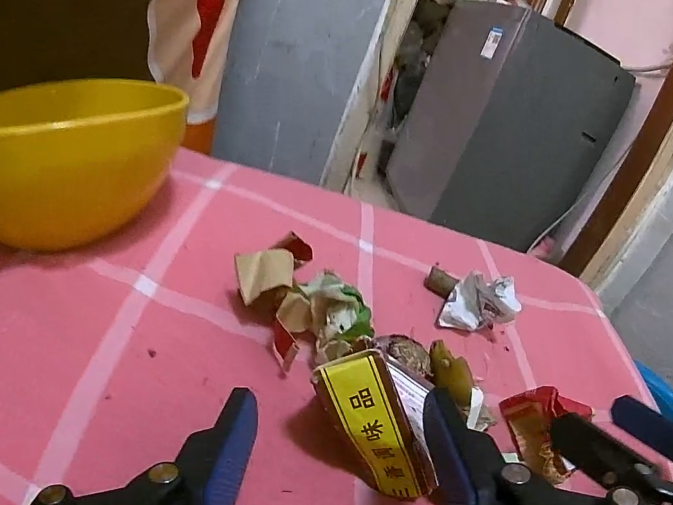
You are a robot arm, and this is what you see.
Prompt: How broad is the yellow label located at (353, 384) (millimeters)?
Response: 15 mm

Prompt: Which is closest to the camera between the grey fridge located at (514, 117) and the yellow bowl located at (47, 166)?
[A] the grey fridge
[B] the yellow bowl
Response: B

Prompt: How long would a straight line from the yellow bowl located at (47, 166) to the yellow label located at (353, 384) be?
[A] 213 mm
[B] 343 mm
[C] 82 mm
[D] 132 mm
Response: D

